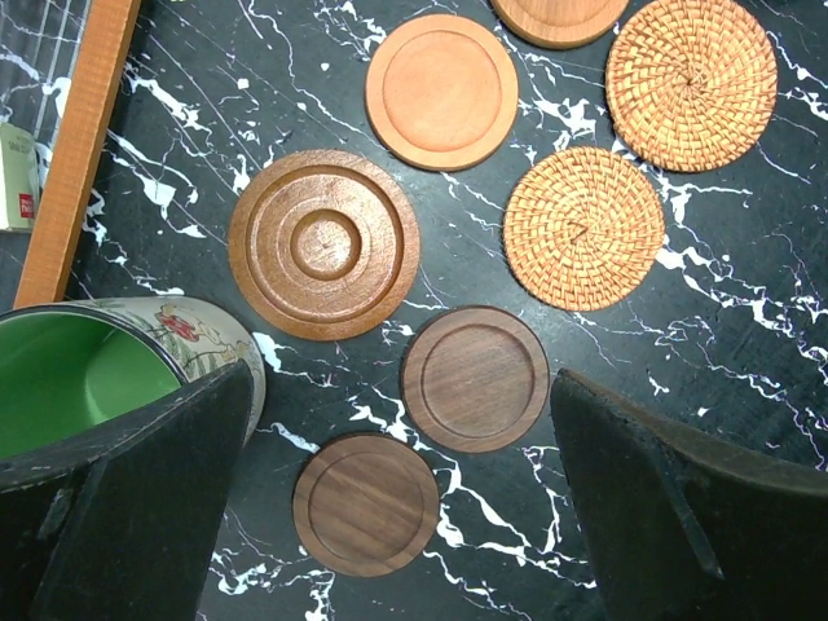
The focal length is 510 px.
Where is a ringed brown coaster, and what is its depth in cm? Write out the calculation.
Position in the image: (691, 67)
Opposite edges: (607, 86), (775, 86)
Size in the image = 775 - 607 = 168 px
Real size ~ 10.5 cm
Depth = focal length * real size / size in the image = 510 * 10.5 / 168 = 31.9 cm
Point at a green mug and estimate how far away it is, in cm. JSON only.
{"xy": [82, 362], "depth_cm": 26.3}
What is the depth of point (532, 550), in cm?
32.1
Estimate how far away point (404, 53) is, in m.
0.29
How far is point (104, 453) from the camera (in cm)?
8.1
